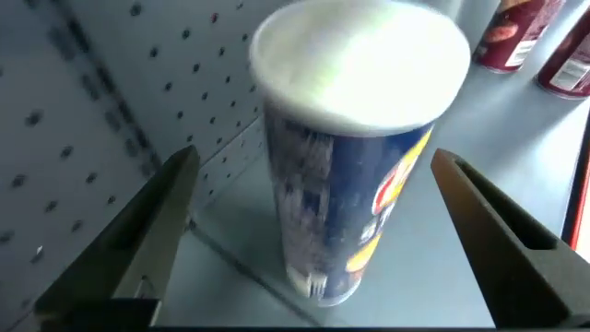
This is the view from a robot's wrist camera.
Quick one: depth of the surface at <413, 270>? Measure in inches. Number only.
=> 10.3
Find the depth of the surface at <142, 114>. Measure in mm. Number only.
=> 208
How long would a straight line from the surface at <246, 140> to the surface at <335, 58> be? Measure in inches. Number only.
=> 9.1
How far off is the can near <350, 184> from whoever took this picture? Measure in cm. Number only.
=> 11.2
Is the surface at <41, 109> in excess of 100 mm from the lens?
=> Yes.
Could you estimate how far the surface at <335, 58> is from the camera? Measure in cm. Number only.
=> 9.5
